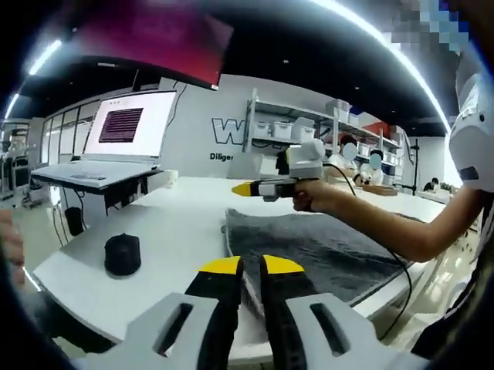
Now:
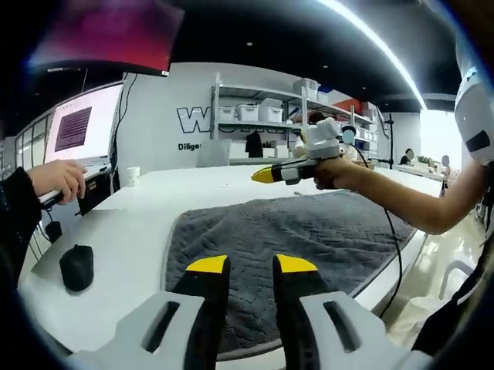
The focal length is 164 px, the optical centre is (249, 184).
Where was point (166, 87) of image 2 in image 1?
[205, 97]
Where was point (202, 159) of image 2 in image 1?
[233, 170]
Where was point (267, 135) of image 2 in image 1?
hidden
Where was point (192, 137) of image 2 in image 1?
[225, 148]
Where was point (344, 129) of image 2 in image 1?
[372, 152]
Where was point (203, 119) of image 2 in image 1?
[237, 132]
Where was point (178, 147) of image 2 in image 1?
[210, 156]
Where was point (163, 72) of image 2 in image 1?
[212, 86]
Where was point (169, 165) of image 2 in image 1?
[199, 172]
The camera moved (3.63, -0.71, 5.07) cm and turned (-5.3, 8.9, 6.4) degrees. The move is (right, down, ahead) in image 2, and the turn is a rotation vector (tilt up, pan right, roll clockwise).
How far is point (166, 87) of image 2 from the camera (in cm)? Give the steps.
In image 1: (205, 97)
Lens distortion: too large to triangulate
Depth by eye ~ 223.8 cm
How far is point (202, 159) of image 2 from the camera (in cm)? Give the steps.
In image 1: (233, 170)
Lens distortion: small
Corrected for the turn = (233, 170) rotated by (5.3, -8.9, -6.4) degrees = (204, 157)
Disparity in x = 204 - 202 = 2 px, too small to triangulate
Depth by eye ~ 204.9 cm
